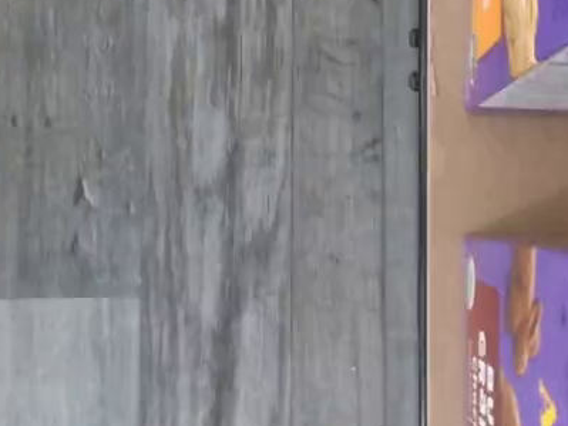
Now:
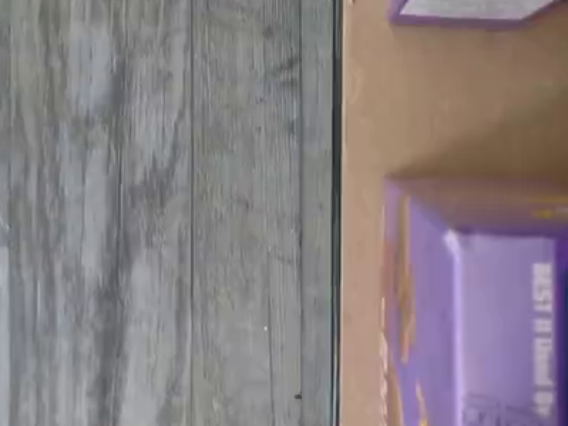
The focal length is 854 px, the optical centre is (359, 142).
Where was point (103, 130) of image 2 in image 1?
[219, 198]
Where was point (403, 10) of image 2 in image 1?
[483, 103]
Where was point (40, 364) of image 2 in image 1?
[164, 398]
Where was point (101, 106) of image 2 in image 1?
[218, 178]
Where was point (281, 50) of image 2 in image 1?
[366, 131]
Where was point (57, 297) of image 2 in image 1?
[180, 340]
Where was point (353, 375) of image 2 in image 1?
[440, 403]
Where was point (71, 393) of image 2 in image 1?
[190, 424]
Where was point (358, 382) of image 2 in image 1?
[443, 409]
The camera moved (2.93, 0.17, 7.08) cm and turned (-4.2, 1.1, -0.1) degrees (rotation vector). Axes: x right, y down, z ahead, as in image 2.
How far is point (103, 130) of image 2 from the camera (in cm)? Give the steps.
Same point in image 1: (219, 198)
Lens distortion: small
Corrected for the turn = (219, 198) rotated by (4.2, -1.1, 0.1) degrees = (202, 135)
Parallax in x = 202 - 103 = 99 px
Pixels from centre = 202 - 359 = -157 px
Depth = (focal length * move right - pixels from centre * move ahead) / parallax = (854 * 2.93 - (-157) * 7.08) / 99 = (2502.22 - (-1111.56)) / 99 = 3613.78 / 99 = 36.5 cm
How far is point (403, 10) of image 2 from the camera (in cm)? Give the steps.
Same point in image 1: (483, 103)
Lens distortion: small
Corrected for the turn = (483, 103) rotated by (4.2, -1.1, 0.1) degrees = (467, 40)
Parallax in x = 467 - 403 = 64 px
Pixels from centre = 467 - 359 = 108 px
Depth = (focal length * move right - pixels from centre * move ahead) / parallax = (854 * 2.93 - 108 * 7.08) / 64 = (2502.22 - 764.64) / 64 = 1737.58 / 64 = 27.1 cm
